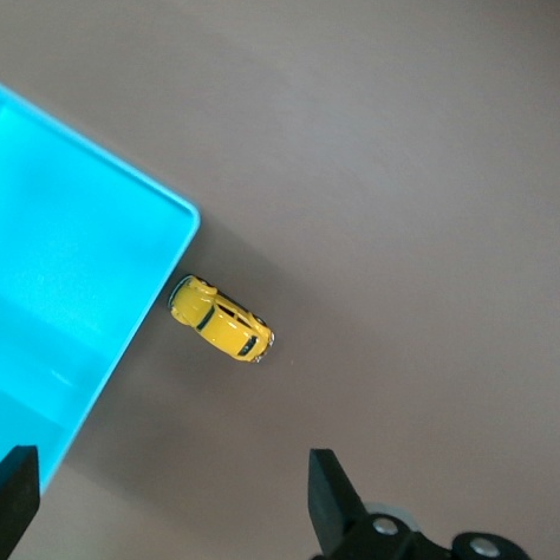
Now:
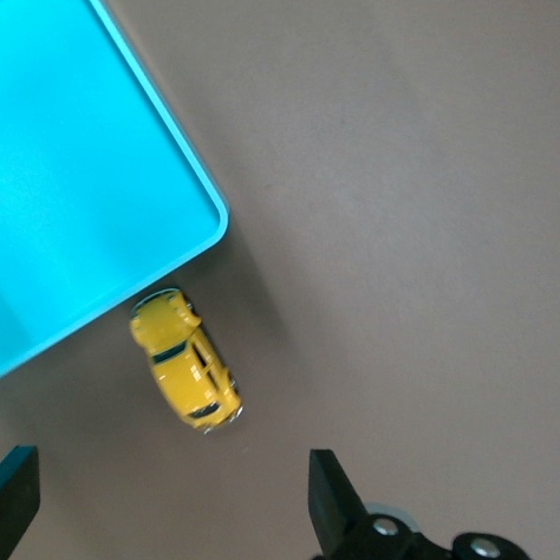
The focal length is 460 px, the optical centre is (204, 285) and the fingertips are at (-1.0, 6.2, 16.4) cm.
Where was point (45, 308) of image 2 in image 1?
[107, 331]
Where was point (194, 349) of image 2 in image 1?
[221, 308]
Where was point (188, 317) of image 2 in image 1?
[207, 290]
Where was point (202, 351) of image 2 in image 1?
[227, 307]
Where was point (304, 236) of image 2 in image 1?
[256, 199]
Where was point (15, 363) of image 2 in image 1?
[105, 381]
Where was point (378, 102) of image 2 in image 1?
[258, 88]
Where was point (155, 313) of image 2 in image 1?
[184, 298]
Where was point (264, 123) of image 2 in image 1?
[192, 139]
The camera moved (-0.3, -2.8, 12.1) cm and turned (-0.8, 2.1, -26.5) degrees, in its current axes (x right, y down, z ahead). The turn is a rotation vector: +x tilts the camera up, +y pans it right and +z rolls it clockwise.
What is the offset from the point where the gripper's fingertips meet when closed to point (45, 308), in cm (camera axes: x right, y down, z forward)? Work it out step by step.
Same point in image 1: (107, 331)
Lens distortion: small
With the camera's turn undone = (107, 331) rotated by (0.8, -2.1, 26.5) degrees = (81, 273)
Shift in x = 81 - 45 = 36 px
Pixels from centre = 81 - 204 = -123 px
Depth = (focal length * move right - pixels from centre * move ahead) / shift = (460 * (-0.3) - (-123) * 12.1) / 36 = (-138 - (-1488.3)) / 36 = 1350.3 / 36 = 37.5 cm
Right of the camera = (x - centre x) * depth / focal length = (45 - 204) * 37.5 / 460 = -13.0 cm
Down from the camera = (y - centre y) * depth / focal length = (308 - 285) * 37.5 / 460 = 1.9 cm
From the fingertips = (right, down, depth) - fingertips = (-13.0, 1.9, 37.5) - (-1.0, 6.2, 16.4) = (-12.0, -4.3, 21.1) cm
Between the fingers? no
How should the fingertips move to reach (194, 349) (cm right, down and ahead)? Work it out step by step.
Same point in image 1: (221, 308)
Lens distortion: small
With the camera's turn undone = (221, 308) rotated by (0.8, -2.1, 26.5) degrees = (194, 303)
Shift in y = 303 - 349 = -46 px
Pixels from centre = 303 - 285 = 18 px
Depth = (focal length * move down - pixels from centre * move ahead) / shift = (460 * (-2.8) - 18 * 12.1) / (-46) = (-1288 - 217.8) / (-46) = -1505.8 / (-46) = 32.7 cm
Right of the camera = (x - centre x) * depth / focal length = (194 - 204) * 32.7 / 460 = -0.7 cm
Down from the camera = (y - centre y) * depth / focal length = (349 - 285) * 32.7 / 460 = 4.5 cm
From the fingertips = (right, down, depth) - fingertips = (-0.7, 4.5, 32.7) - (-1.0, 6.2, 16.4) = (0.3, -1.7, 16.3) cm
Between the fingers? no
